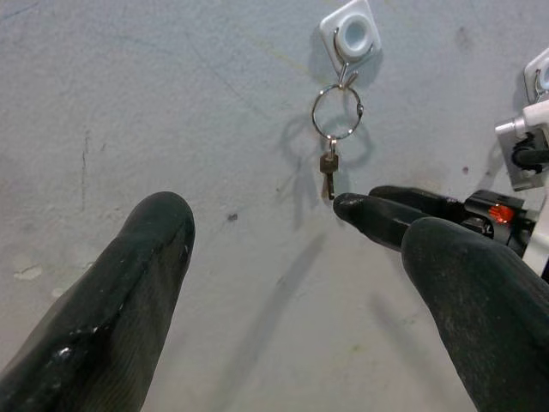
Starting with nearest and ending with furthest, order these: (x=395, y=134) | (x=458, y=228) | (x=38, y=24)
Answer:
1. (x=458, y=228)
2. (x=38, y=24)
3. (x=395, y=134)

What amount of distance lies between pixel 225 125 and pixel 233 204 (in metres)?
0.06

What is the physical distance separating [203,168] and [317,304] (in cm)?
18.2

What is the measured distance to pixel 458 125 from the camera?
318 millimetres

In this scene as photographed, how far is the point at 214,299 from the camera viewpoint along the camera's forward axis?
306 millimetres

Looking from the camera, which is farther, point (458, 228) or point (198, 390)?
point (198, 390)

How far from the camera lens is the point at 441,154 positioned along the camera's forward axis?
325 millimetres

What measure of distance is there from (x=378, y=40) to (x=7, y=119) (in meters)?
0.25

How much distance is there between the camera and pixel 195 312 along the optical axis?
0.30 metres

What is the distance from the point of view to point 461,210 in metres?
0.23

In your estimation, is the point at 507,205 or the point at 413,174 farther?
the point at 413,174

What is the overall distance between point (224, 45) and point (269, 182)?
104 millimetres

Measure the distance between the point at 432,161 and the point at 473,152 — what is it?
48mm

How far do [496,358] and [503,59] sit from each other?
1.070 ft

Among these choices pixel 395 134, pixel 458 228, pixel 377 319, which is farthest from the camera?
pixel 377 319

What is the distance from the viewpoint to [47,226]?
235 millimetres

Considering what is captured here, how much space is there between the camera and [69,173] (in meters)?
0.23

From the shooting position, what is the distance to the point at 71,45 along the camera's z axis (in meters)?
0.20

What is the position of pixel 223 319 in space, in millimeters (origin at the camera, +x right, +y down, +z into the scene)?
(-50, 103, 318)

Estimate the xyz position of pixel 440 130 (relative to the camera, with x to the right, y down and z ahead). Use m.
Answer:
(0.146, -0.068, 0.313)

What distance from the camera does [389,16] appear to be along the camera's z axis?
0.838 ft

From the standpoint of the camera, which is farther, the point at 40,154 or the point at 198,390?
the point at 198,390

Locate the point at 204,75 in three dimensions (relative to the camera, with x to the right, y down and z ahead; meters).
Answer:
(-0.048, -0.086, 0.230)
